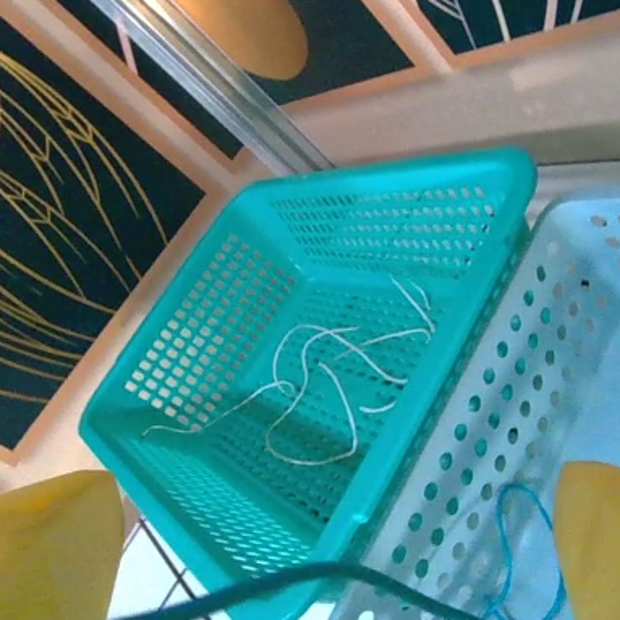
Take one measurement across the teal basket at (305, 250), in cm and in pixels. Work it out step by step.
Actual size ≈ 26.0 cm
Edge pixels: (181, 557), (398, 163)
Size in the image = √((398 - 181)² + (557 - 163)²) = 450 px
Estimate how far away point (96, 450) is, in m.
0.46
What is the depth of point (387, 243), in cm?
47.9
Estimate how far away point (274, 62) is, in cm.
58.4
